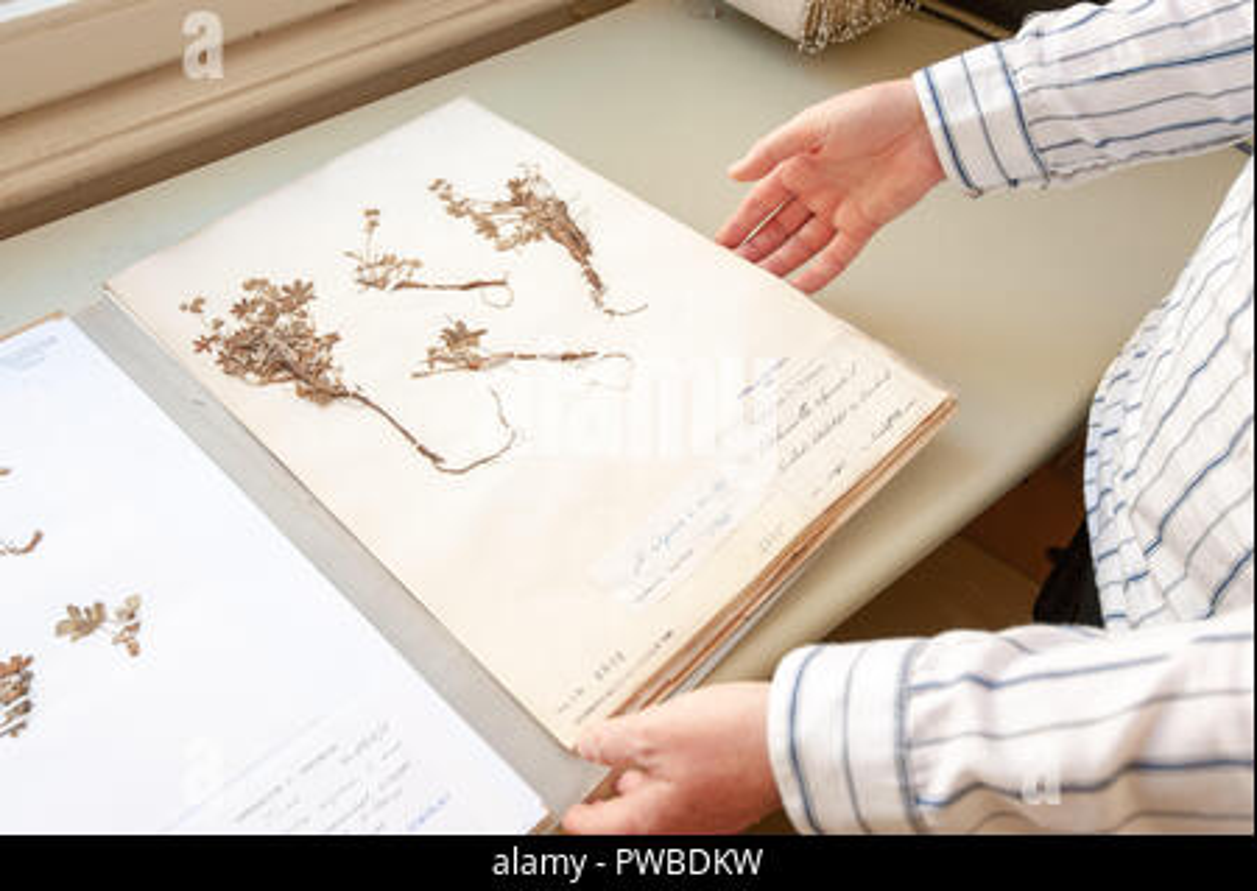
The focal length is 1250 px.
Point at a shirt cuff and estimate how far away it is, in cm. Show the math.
Position in the image: (844, 738)
Endpoints: (839, 646), (847, 830)
Apparent size = sqrt((847 - 839)^2 + (830 - 646)^2) = 184 px
Physical size: about 9.1 cm
Depth = focal length * physical size / apparent size = 1250 * 9.1 / 184 = 61.8 cm
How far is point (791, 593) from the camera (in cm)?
69.0
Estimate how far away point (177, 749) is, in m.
0.612
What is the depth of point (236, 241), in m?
0.803
